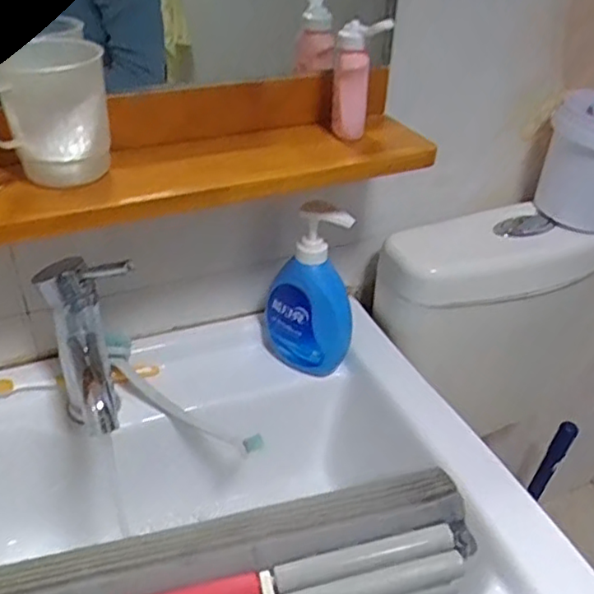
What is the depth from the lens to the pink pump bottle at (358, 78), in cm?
61.1
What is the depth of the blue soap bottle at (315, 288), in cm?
72.5
